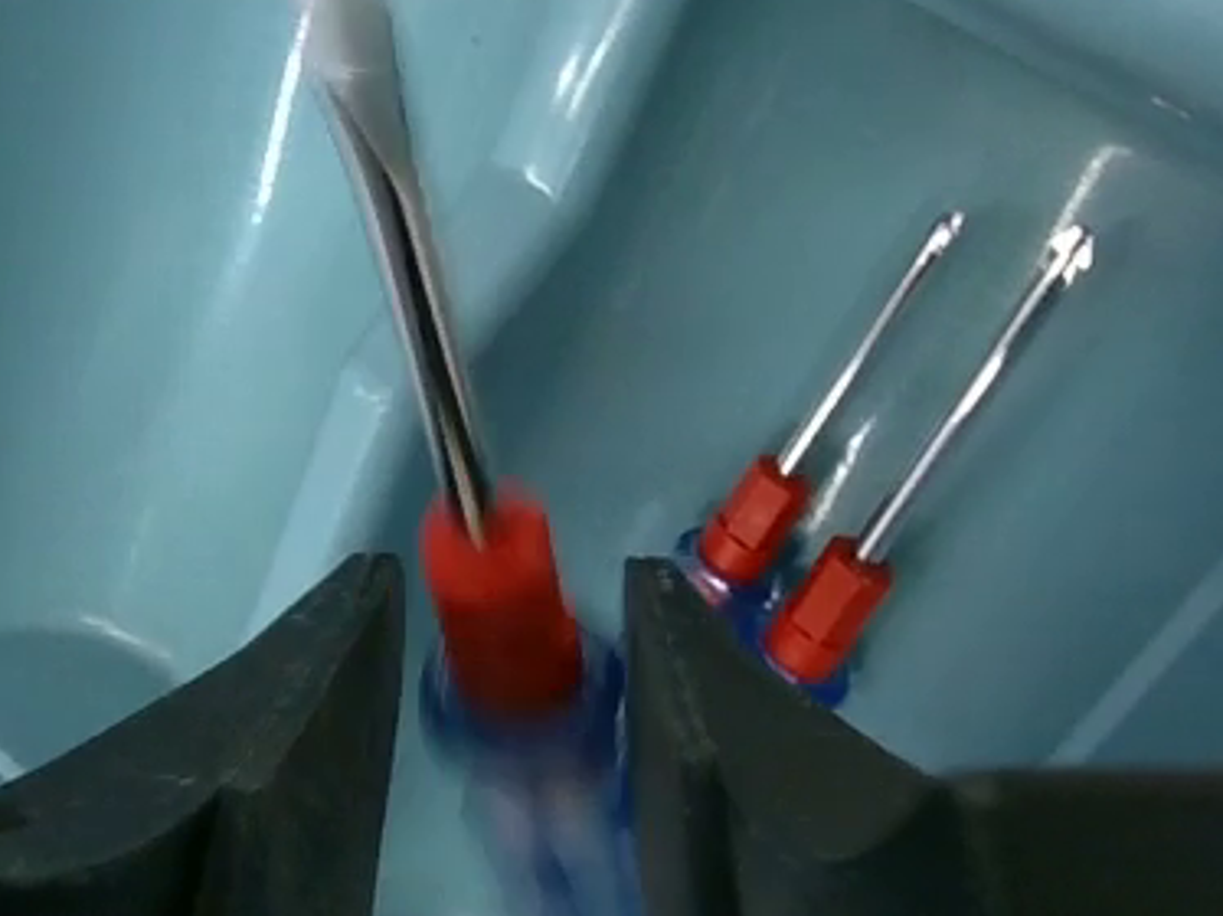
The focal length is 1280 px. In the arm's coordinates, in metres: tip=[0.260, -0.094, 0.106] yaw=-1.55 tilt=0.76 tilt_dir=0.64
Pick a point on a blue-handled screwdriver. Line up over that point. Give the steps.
Blue-handled screwdriver: at (485, 587)
Going straight down, the gripper lands at: (508, 579)
Gap right in the picture: about -0.002 m
Gap up in the picture: about -0.001 m
Picture right, in the arm's axes = (cos(yaw), sin(yaw)) = (cos(-1.55), sin(-1.55)) = (0.021, -1.000)
Picture up, in the arm's axes = (-sin(yaw), cos(yaw)) = (1.000, 0.021)
Move = gap right * picture right + gap up * picture up = -0.002 * (0.021, -1.000) + (-0.001) * (1.000, 0.021) = (-0.001, 0.002) m
New position = tip + move = (0.260, -0.094) + (-0.001, 0.002) = (0.259, -0.092) m
Distance to move = sqrt((-0.001)^2 + 0.002^2) = 0.002 m
Lined up before the move (within 0.02 m)? 0.002 < 0.02, so yes
